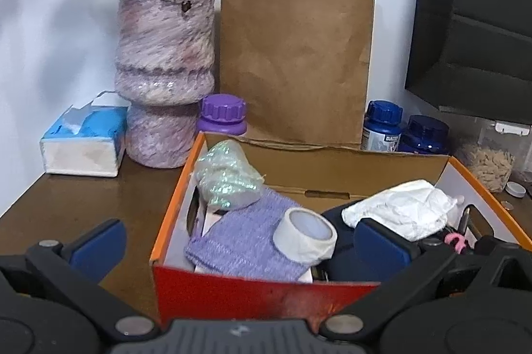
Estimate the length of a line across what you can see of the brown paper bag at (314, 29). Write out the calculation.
Real span: about 20.1 cm
Opposite edges: (220, 23), (371, 34)
Span in the image = sqrt((371 - 220)^2 + (34 - 23)^2) = 151 px
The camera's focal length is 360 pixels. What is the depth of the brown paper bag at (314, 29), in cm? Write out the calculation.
Distance = focal length * real span / span in the image = 360 * 20.1 / 151 = 47.9 cm
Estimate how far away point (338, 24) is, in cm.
42.5
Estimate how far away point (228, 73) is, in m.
0.481
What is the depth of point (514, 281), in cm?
7.1
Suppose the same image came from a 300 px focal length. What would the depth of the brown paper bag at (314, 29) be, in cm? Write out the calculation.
Distance = focal length * real span / span in the image = 300 * 20.1 / 151 = 39.9 cm
